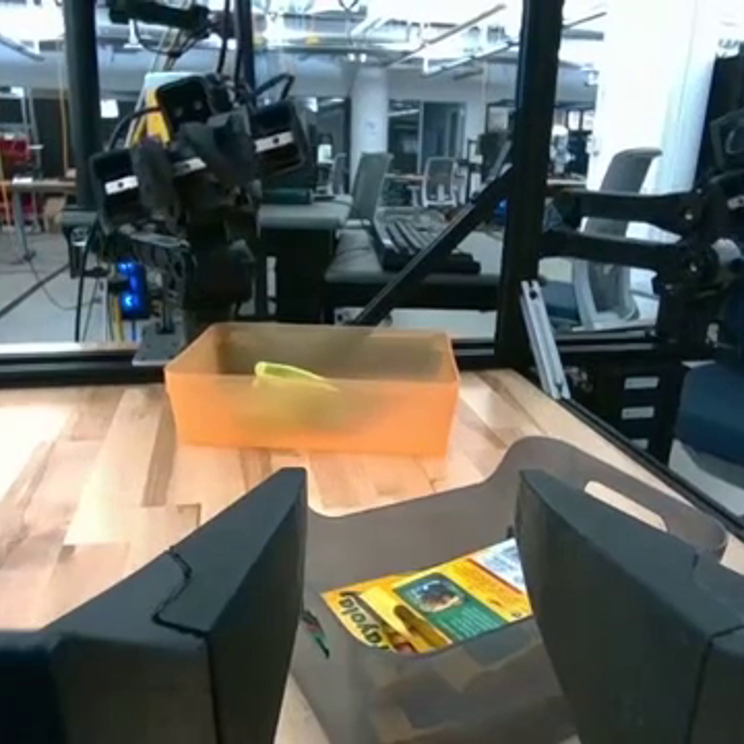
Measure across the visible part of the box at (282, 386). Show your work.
Actual size ≈ 24.4 cm
Edges: (165, 380), (456, 395)
Size in pixels = √((456 - 165)² + (395 - 380)²) = 291 px
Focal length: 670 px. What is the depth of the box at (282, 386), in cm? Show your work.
Depth = focal length · actual size / size in pixels = 670 · 24.4 / 291 = 56.2 cm
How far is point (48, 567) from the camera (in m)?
0.414
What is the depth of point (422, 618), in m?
0.316
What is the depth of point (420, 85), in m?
4.038
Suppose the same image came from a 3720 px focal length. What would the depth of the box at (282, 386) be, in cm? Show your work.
Depth = focal length · actual size / size in pixels = 3720 · 24.4 / 291 = 311.9 cm
